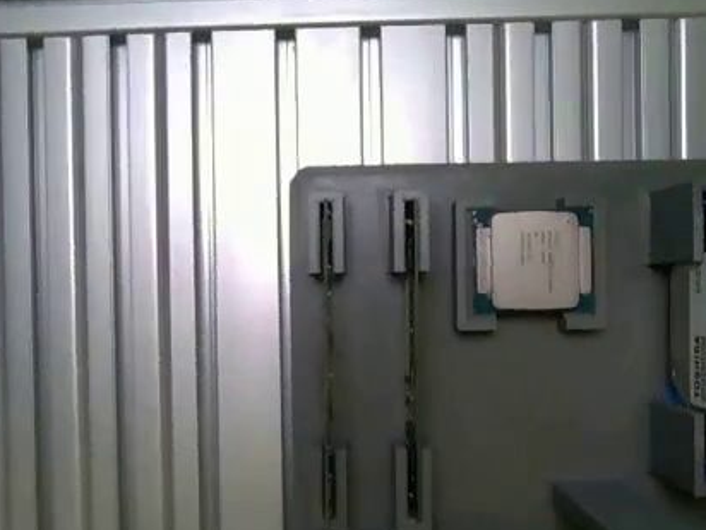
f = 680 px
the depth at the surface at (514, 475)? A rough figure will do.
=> 0.30 m
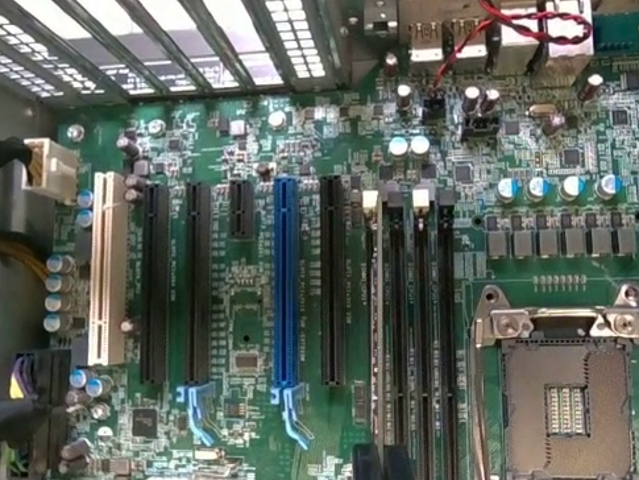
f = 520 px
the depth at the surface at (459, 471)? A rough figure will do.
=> 0.21 m
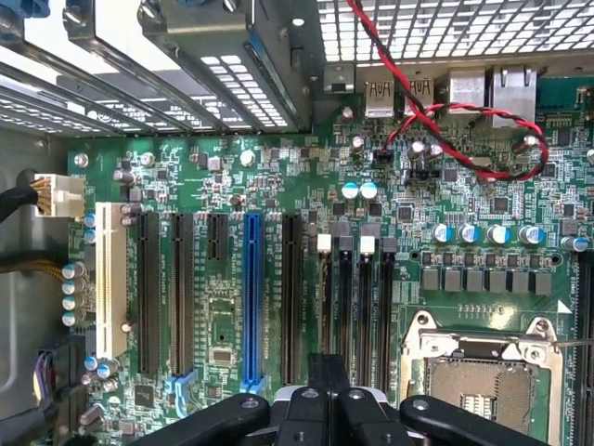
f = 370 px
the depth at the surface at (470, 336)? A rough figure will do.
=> 0.18 m
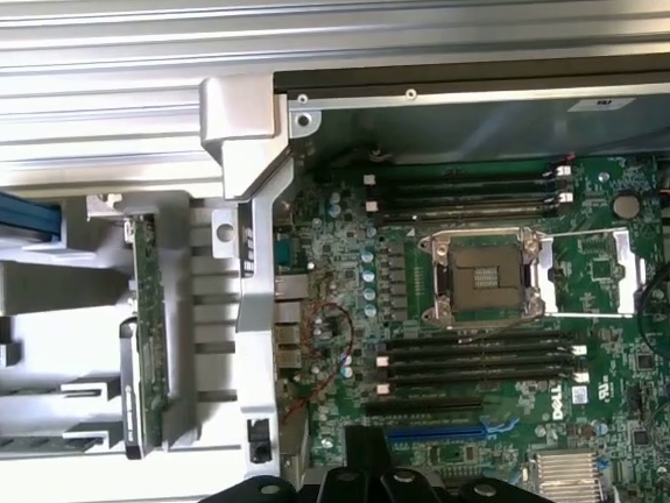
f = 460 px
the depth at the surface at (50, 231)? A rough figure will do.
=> 0.33 m
